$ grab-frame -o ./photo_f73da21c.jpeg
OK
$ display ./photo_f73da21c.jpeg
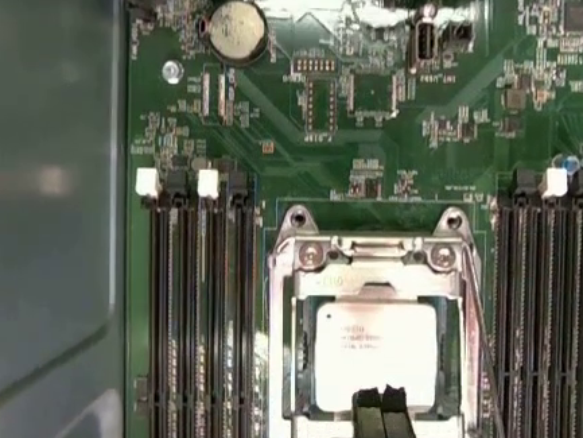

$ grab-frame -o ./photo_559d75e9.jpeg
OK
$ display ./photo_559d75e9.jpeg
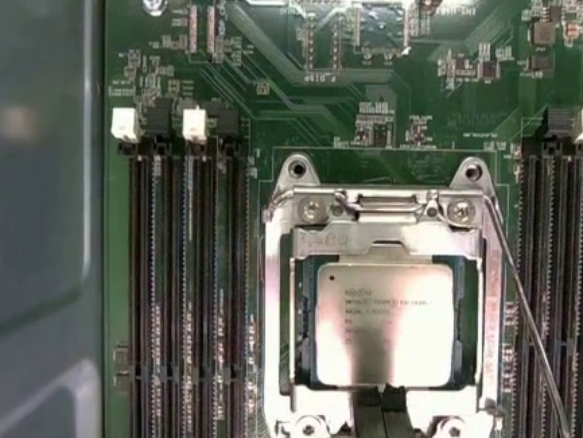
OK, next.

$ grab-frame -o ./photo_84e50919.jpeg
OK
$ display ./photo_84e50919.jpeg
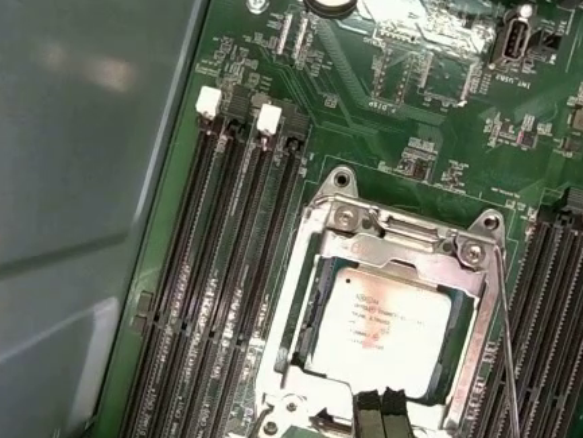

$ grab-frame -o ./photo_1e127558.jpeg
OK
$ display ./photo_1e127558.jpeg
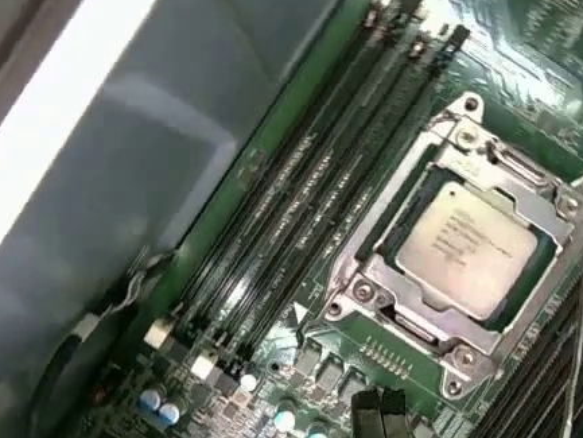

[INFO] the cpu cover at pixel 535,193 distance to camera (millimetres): 195
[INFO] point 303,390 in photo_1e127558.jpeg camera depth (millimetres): 210
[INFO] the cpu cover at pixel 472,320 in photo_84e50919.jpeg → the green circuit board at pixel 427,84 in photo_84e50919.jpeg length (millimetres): 85
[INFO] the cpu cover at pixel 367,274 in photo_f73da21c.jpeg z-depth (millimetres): 185
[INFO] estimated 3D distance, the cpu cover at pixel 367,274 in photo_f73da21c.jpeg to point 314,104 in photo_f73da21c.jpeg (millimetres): 63
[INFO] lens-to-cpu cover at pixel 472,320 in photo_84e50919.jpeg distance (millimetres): 187
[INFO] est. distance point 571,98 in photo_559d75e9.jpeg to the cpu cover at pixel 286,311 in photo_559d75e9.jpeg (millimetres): 114
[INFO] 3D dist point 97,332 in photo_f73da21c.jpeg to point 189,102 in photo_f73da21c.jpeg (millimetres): 85
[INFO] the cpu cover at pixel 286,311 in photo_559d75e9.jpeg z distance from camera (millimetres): 173
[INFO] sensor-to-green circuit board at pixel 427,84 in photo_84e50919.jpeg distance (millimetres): 187
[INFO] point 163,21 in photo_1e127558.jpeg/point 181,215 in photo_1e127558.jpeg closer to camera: point 163,21 in photo_1e127558.jpeg
